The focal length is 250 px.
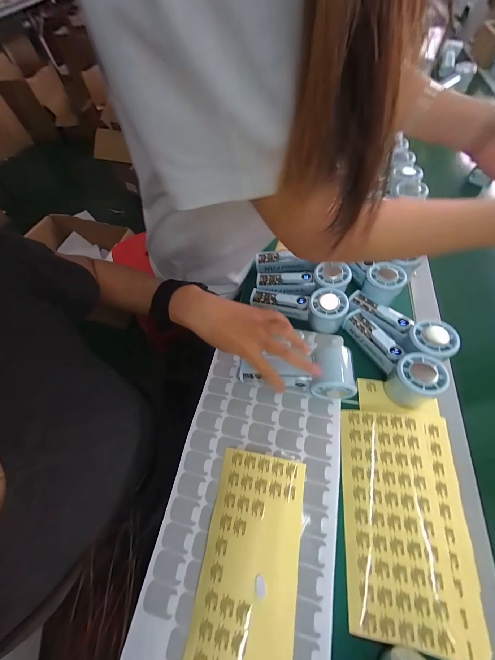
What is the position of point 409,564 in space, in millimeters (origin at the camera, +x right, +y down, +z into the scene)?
(171, 249, 264)

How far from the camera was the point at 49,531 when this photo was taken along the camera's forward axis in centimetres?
38.2

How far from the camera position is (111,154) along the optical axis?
1467 mm

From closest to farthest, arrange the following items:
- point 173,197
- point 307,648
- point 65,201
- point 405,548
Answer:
point 173,197, point 307,648, point 405,548, point 65,201

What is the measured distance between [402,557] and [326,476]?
10.3 centimetres

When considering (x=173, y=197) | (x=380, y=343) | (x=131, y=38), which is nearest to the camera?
(x=131, y=38)

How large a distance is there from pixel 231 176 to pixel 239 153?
0.059ft

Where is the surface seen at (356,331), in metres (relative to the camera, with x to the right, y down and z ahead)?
(0.169, 0.003, 0.391)

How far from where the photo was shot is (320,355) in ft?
1.103

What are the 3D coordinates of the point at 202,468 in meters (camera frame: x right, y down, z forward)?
(-0.060, 0.179, 0.317)

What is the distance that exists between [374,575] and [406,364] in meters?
0.237

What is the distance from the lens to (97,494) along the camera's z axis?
43.7 cm

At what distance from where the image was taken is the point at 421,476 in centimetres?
30.1

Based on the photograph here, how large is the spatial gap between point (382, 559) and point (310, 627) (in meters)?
0.100

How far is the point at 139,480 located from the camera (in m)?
0.452

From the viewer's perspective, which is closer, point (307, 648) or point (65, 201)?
point (307, 648)

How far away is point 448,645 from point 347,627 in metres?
0.090

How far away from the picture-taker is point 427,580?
260 mm

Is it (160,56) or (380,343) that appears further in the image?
(380,343)

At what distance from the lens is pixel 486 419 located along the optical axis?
2.421ft

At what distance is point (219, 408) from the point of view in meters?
0.354

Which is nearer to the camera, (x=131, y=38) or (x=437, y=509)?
(x=131, y=38)

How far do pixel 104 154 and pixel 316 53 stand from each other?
6.140ft
